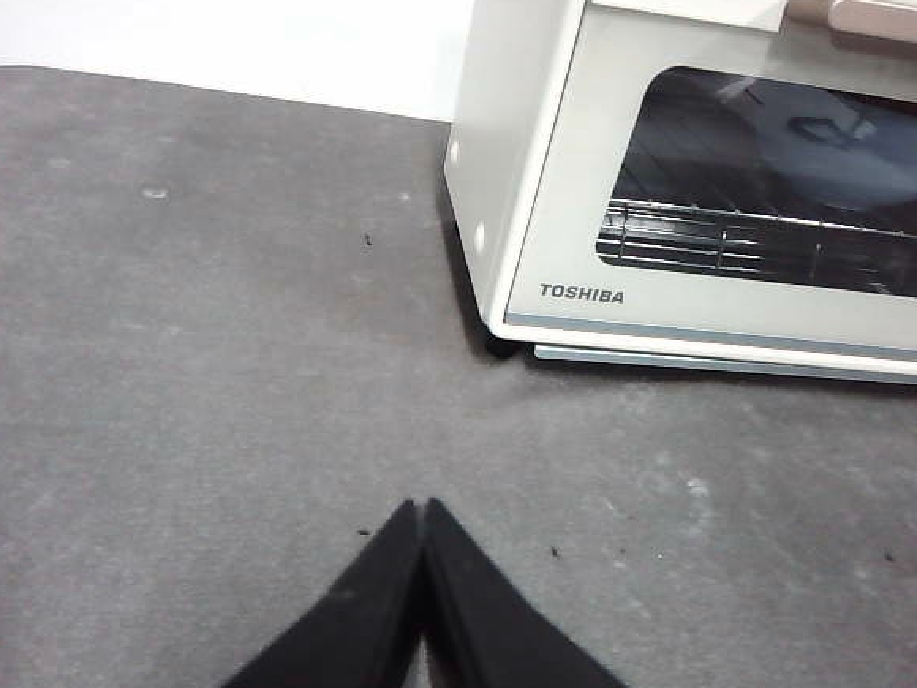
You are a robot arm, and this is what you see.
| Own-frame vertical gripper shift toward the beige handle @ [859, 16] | up |
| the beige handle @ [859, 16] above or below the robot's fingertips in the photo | above |
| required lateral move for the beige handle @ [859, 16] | right |
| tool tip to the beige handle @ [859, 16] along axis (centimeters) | 16.5 |
